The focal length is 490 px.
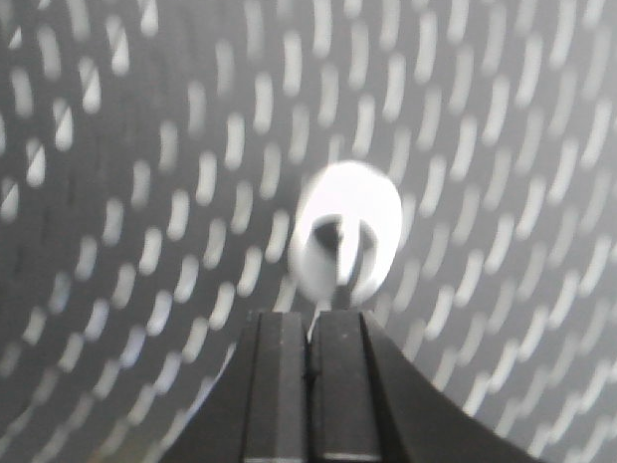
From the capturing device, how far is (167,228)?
0.162m

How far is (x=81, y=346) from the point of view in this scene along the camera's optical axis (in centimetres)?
17.0

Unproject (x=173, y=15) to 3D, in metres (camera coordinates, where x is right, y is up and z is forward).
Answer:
(-0.043, 0.070, 0.157)

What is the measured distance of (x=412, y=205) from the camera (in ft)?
0.540

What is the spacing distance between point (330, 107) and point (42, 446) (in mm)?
155

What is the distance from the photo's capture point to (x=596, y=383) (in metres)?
0.177

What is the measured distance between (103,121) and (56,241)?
43mm

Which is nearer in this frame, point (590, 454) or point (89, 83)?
point (89, 83)

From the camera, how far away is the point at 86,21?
0.151 meters

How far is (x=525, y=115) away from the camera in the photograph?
6.52 inches

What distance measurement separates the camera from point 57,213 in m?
0.162

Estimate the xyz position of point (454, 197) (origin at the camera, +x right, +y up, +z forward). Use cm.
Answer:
(5.0, 1.2, 17.1)

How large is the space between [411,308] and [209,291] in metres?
0.069

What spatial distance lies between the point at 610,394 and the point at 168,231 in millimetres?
165

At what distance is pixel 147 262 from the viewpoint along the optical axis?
16.5 cm

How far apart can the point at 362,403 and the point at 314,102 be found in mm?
107

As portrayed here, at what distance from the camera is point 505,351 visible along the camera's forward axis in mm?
182

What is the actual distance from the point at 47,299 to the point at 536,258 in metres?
0.168

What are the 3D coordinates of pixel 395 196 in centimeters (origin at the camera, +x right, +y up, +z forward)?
(2.8, 1.1, 15.9)
